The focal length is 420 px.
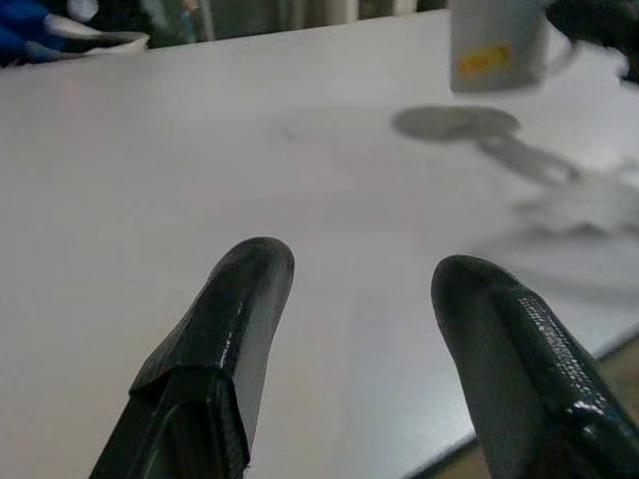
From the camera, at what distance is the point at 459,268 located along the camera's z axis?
9.3 cm

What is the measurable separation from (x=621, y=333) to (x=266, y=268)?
0.169 m

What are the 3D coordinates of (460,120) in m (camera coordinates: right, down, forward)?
(0.120, -0.101, 0.354)

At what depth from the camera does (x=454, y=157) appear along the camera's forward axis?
307 millimetres

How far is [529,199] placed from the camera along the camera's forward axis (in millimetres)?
260

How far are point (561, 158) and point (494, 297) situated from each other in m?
0.278

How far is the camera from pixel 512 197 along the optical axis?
263 millimetres

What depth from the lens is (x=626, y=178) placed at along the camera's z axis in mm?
277

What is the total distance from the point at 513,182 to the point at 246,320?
258 millimetres

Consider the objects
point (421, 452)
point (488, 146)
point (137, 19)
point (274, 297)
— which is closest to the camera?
point (274, 297)

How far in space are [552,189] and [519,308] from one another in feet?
0.772

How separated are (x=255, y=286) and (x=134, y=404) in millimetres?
28

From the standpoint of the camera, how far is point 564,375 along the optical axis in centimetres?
6.0

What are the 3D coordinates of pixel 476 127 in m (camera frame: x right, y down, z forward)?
(0.129, -0.092, 0.343)

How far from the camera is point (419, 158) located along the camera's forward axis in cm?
30.6

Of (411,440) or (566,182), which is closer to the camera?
(411,440)

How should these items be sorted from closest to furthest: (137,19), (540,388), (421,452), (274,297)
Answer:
(540,388) < (274,297) < (421,452) < (137,19)

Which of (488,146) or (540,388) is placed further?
(488,146)

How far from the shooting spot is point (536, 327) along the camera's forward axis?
2.61 inches

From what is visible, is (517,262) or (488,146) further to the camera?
(488,146)

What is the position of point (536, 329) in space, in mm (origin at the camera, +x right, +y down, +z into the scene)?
(34, 14, 66)

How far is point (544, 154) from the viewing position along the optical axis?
0.307 meters
